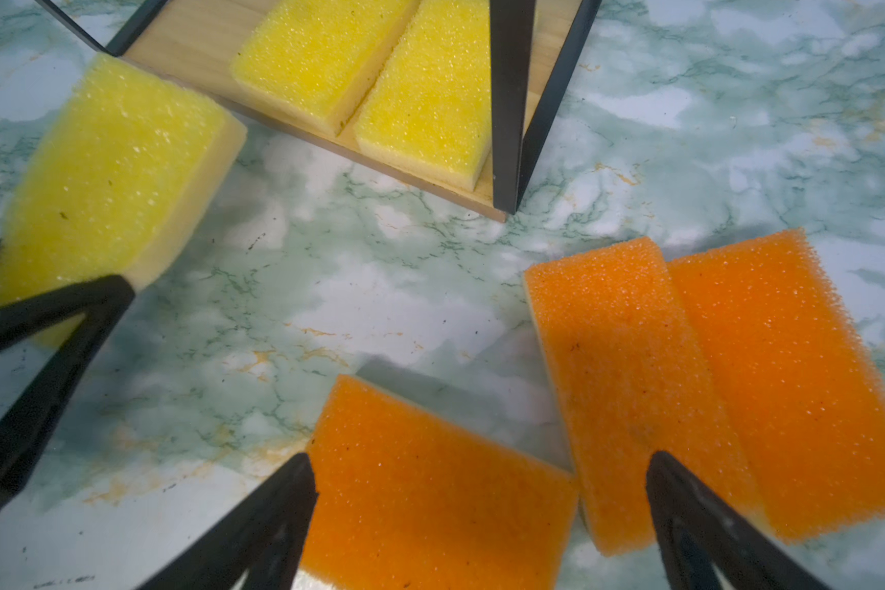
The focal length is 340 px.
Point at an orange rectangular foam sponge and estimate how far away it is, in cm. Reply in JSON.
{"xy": [838, 467], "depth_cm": 14.0}
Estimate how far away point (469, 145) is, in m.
0.176
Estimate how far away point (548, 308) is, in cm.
16.2
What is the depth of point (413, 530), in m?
0.140
